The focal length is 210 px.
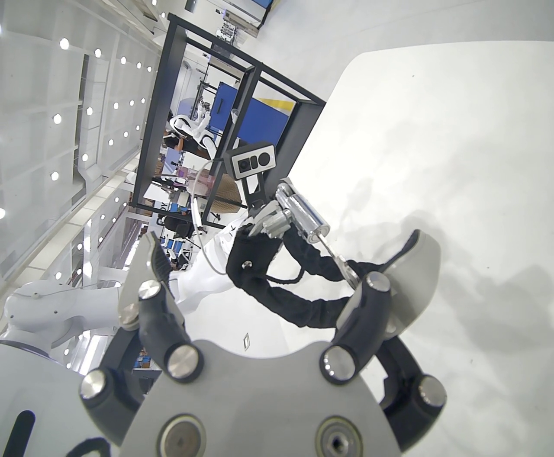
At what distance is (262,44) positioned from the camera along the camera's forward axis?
479.9 centimetres

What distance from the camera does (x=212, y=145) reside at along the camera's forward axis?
3.114 meters

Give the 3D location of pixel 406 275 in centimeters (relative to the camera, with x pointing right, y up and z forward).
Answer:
(5.3, -2.2, 7.7)

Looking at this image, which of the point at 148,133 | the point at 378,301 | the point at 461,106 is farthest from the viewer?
the point at 148,133

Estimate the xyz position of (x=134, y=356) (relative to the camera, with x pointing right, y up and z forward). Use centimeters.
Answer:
(-5.0, -5.1, 7.3)

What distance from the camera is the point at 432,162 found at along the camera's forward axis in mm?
264

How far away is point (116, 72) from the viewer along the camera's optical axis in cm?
426.7

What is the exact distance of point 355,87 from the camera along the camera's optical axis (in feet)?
1.457

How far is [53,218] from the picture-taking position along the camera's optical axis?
12.333 feet

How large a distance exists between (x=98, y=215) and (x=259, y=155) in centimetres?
575.7

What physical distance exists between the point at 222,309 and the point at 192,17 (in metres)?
6.517

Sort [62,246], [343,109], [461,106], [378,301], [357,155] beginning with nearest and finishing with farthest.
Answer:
[378,301] → [461,106] → [357,155] → [343,109] → [62,246]

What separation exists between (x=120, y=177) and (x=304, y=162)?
6.058 metres

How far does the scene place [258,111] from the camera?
77.26 inches

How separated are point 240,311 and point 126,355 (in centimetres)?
236.0

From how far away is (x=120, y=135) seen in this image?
17.163 feet

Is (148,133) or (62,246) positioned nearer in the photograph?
(148,133)

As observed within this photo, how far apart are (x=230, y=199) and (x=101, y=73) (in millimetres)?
4684

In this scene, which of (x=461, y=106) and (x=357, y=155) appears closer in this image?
(x=461, y=106)

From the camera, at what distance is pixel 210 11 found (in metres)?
4.520

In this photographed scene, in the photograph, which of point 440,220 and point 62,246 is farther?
point 62,246

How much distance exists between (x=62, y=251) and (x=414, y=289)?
5.234 meters

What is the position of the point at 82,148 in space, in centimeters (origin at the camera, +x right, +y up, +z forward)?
(-394.3, 149.9, 412.3)
